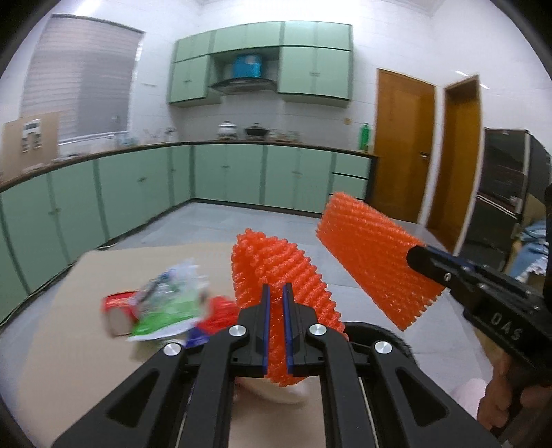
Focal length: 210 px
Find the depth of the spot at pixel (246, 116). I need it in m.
Around 2.453 m.
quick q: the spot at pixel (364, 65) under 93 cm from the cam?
No.
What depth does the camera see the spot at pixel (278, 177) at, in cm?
Around 219.3 cm.
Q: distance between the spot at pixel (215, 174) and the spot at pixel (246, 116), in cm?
Around 91.5 cm.
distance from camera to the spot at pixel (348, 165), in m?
Around 1.969 m.
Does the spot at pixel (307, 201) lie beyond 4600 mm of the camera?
No.
